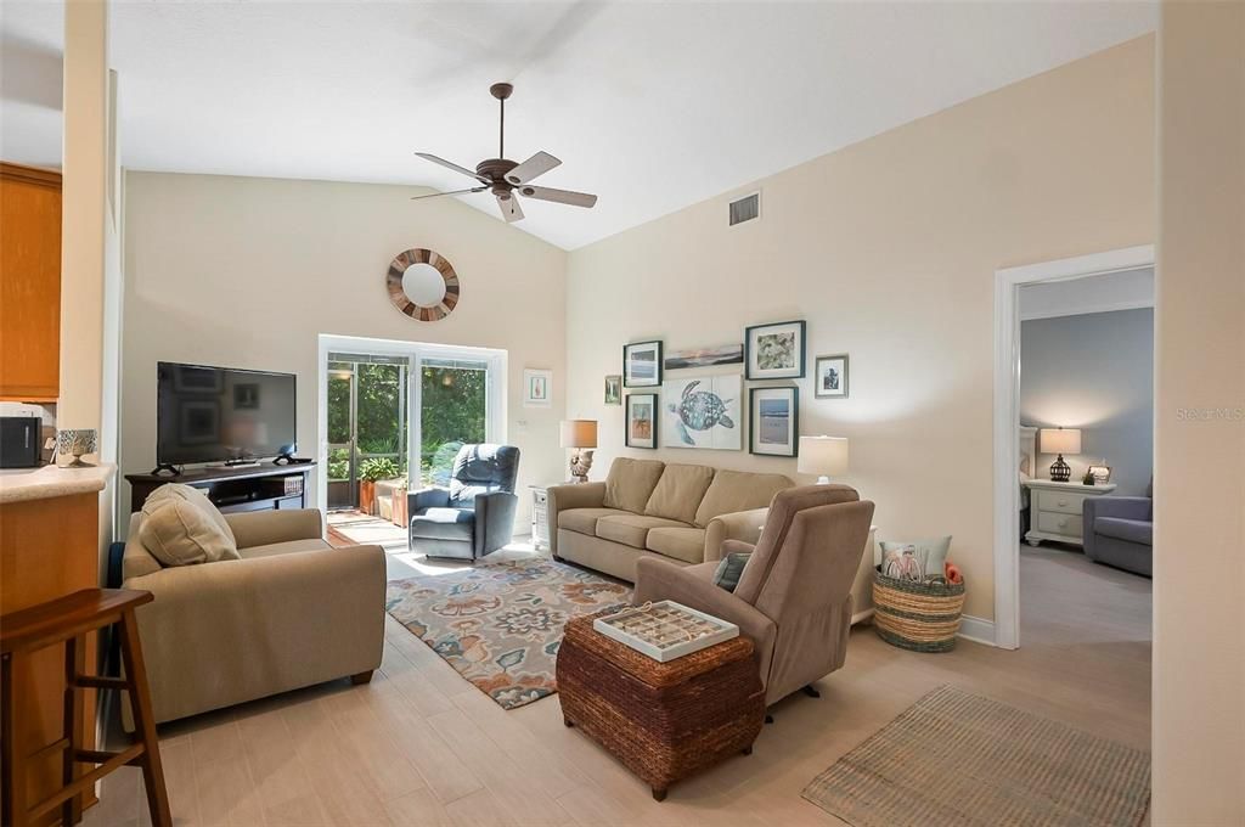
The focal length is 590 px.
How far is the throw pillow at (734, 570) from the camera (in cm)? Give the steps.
Endpoints: (742, 552), (725, 590)
Real size ≈ 18.5 cm
Size in the image = √((742 - 725)² + (590 - 552)²) = 42 px
Depth = focal length · real size / size in the image = 590 · 18.5 / 42 = 259.9 cm
